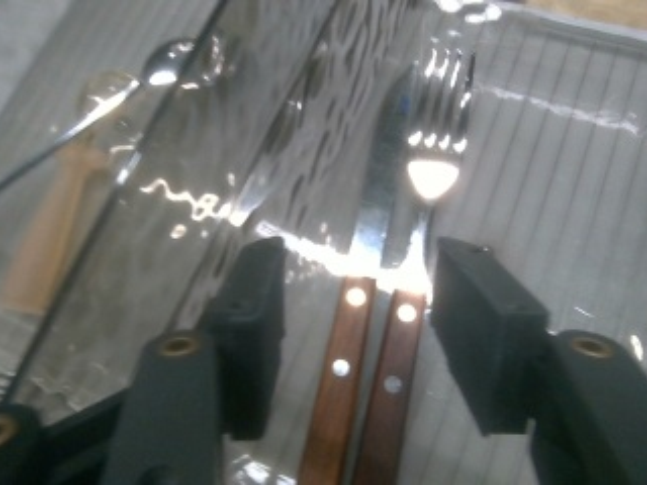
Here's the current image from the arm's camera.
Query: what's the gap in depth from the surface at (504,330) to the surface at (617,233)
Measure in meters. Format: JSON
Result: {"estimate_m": 0.108}
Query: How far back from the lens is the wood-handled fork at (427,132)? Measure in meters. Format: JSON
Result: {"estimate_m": 0.202}
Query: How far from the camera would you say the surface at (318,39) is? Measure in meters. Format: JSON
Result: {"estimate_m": 0.133}
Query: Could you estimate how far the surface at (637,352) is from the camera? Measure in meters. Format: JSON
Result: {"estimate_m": 0.166}
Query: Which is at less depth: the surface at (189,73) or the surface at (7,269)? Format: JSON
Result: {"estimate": "surface at (189,73)"}
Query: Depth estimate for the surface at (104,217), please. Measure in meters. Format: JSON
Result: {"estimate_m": 0.123}
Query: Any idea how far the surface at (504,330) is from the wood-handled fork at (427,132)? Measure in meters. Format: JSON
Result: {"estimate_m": 0.147}
